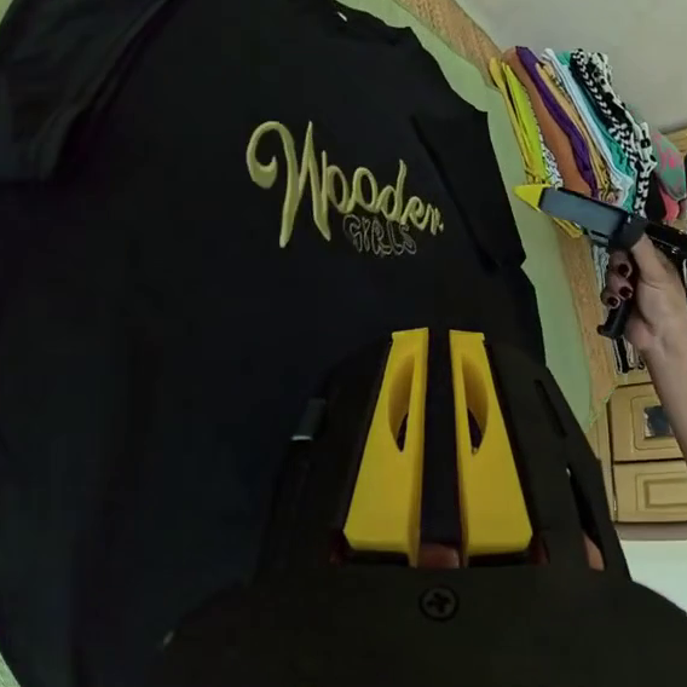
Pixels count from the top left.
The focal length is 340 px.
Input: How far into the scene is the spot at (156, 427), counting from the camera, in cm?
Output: 15.2 centimeters
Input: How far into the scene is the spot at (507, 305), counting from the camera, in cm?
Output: 38.2 centimeters
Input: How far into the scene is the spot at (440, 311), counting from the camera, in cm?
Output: 30.1 centimeters
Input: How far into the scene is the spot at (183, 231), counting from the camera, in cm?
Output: 17.5 centimeters
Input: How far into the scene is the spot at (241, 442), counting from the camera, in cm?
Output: 17.7 centimeters
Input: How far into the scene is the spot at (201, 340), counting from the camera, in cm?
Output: 17.4 centimeters
